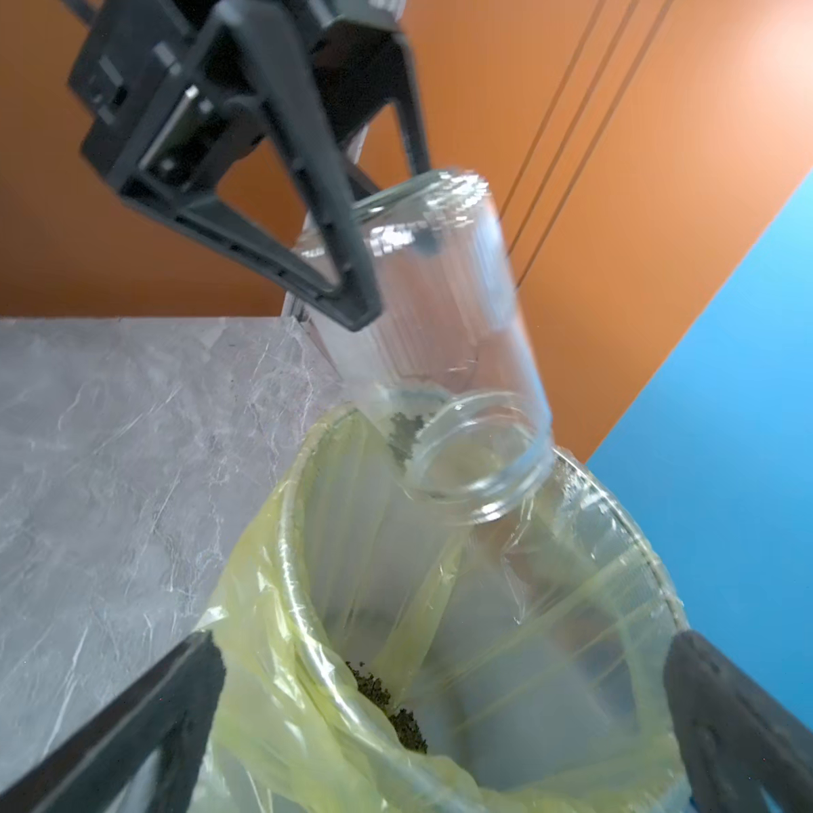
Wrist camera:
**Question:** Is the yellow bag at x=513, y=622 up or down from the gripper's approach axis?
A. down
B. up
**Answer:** A

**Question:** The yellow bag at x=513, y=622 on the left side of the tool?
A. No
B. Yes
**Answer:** A

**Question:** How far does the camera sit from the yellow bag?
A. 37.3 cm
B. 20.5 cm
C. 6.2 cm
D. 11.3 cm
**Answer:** A

